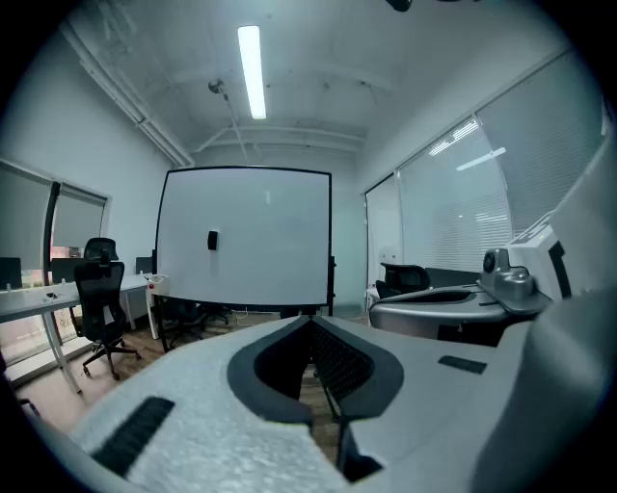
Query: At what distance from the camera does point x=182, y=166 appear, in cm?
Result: 202.0 cm
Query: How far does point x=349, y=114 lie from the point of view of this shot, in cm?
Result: 204.9 cm
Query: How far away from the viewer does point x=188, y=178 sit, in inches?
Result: 29.5 in
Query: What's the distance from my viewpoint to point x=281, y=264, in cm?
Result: 85.2 cm
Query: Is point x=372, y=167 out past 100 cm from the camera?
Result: Yep
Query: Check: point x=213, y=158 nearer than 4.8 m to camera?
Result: Yep
